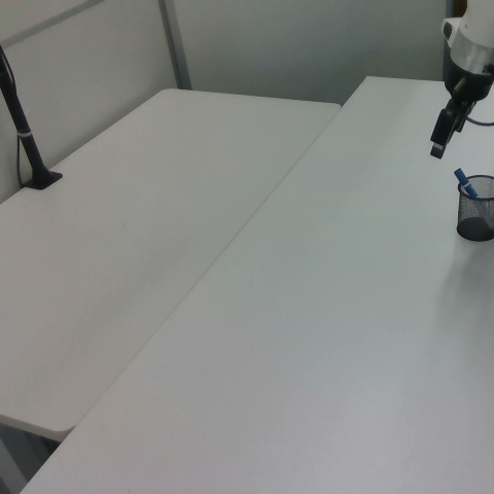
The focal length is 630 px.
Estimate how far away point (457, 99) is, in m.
1.012
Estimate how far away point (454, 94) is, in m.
1.011
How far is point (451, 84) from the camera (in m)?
1.007
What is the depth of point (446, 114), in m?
1.007
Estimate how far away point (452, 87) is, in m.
1.008
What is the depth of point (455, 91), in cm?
100.6
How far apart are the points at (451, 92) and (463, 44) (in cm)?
8.7
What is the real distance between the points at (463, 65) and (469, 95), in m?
0.056
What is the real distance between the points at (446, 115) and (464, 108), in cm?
5.3
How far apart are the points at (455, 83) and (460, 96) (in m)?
0.022
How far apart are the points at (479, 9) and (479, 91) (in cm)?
13.6
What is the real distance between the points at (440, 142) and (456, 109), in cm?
5.8
